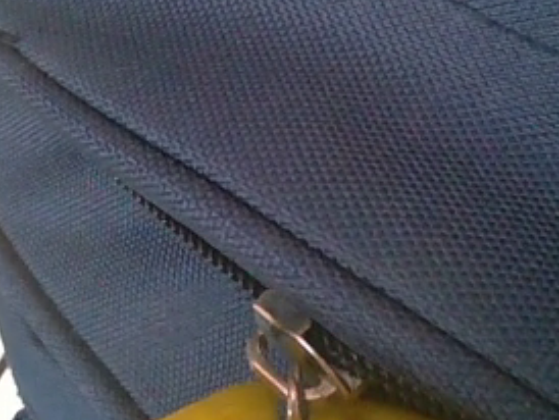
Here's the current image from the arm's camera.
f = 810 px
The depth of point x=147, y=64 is 95 mm.
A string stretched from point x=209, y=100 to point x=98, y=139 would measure 14 mm.
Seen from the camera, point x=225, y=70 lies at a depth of 92 mm.
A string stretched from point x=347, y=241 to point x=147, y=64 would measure 33 mm.
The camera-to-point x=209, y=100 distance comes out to 92 mm.
